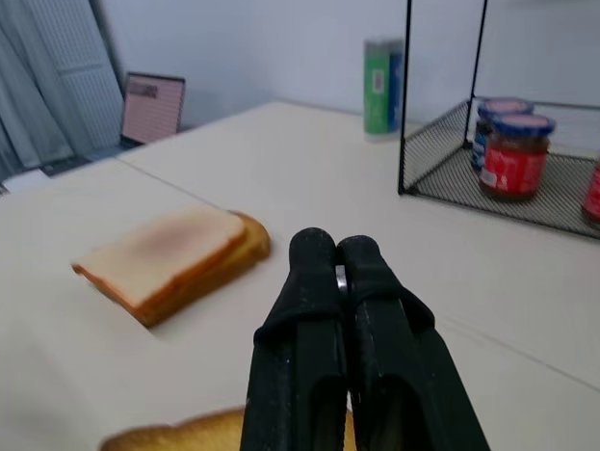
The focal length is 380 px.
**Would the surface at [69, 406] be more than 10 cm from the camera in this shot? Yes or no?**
Yes

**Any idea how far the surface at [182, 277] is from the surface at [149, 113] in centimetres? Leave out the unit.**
84.3

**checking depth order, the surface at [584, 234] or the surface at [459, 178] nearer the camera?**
surface at [584, 234]

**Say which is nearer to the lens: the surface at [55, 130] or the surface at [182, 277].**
surface at [182, 277]

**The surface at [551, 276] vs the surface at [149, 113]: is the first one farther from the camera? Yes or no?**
No

